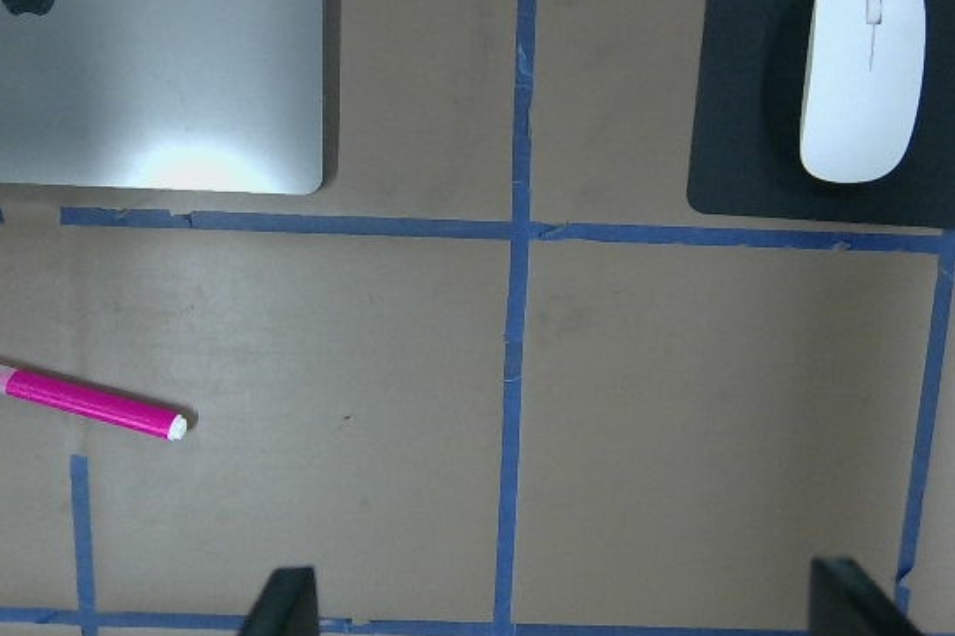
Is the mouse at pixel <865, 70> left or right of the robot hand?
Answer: Right
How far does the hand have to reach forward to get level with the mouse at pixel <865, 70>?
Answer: 26.6 cm
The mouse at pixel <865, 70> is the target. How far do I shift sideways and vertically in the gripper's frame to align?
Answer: 17.2 cm to the right, 14.0 cm up
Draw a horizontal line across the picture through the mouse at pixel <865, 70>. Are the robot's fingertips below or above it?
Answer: Below
